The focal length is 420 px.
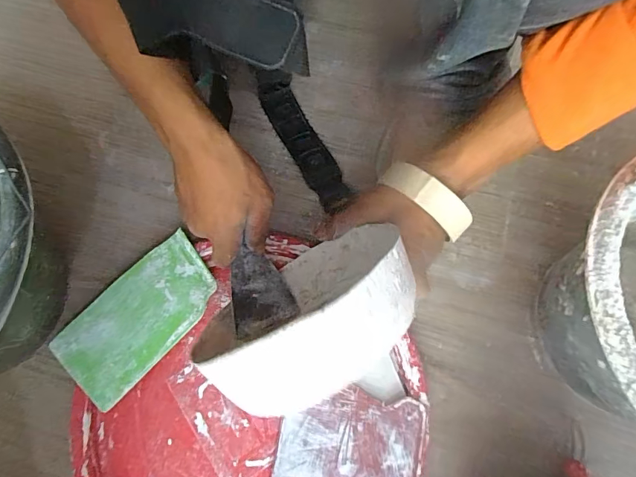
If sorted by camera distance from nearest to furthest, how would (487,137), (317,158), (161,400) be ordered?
(487,137)
(161,400)
(317,158)

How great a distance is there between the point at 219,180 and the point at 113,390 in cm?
20.1

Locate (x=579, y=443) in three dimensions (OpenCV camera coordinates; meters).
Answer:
(0.221, 0.176, 0.386)

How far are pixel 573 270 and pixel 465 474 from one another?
0.20 m

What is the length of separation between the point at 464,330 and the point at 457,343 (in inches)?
0.61

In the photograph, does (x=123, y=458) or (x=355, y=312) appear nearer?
(x=355, y=312)

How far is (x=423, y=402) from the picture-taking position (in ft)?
1.21

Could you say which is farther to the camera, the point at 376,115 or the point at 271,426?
the point at 376,115

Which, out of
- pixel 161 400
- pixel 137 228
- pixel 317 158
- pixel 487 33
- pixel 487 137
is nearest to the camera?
pixel 487 33

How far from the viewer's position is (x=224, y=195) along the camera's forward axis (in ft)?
1.05

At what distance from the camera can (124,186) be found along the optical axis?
0.41 m

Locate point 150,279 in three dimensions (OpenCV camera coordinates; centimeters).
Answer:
(-15.4, 3.7, 36.9)

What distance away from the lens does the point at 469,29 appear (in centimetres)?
27.7

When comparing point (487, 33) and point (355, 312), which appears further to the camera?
point (487, 33)

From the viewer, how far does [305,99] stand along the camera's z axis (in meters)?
0.48

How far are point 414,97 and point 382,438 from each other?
0.32 m

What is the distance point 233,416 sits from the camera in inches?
14.22

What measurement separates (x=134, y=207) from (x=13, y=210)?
0.18 m

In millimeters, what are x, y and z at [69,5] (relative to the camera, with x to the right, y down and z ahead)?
(-171, -160, 266)

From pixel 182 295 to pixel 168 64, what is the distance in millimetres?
196

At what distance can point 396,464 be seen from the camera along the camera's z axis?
35.1 centimetres

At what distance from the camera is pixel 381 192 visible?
35.6 cm

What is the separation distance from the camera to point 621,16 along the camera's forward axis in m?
0.26
